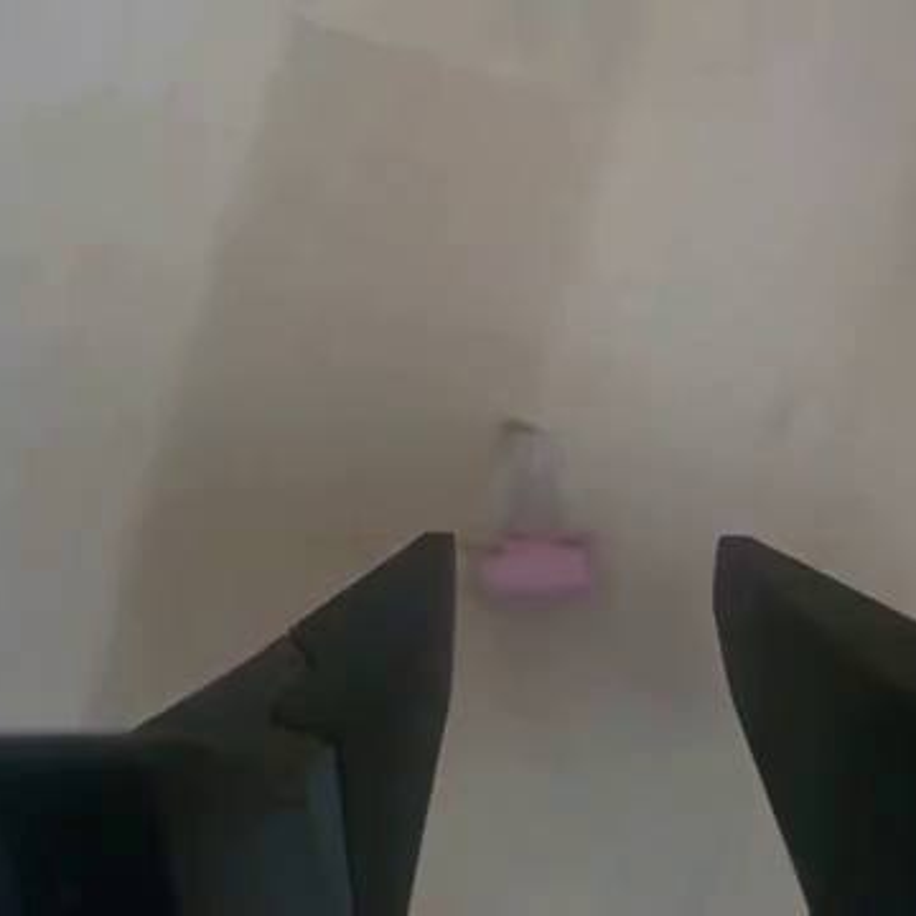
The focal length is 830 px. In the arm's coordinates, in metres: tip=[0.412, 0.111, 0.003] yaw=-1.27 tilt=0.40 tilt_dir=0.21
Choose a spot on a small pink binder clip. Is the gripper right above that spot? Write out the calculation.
Small pink binder clip: pixel (535, 571)
Where the gripper would land: (581, 592)
Offset right in the picture ≈ -0.006 m
Offset up in the picture ≈ 0.003 m
Picture right, in the arm's axes = (cos(yaw), sin(yaw)) = (cos(-1.27), sin(-1.27)) = (0.296, -0.955)
Picture up, in the arm's axes = (-sin(yaw), cos(yaw)) = (0.955, 0.296)
Move = offset right · picture right + offset up · picture up = -0.006 · (0.296, -0.955) + 0.003 · (0.955, 0.296) = (0.001, 0.007) m
Goal = tip + move = (0.412, 0.111) + (0.001, 0.007) = (0.413, 0.118) m
Distance to move = √(0.001² + 0.007²) = 0.007 m
Lined up (within 0.02 m)? 0.007 < 0.02, so yes
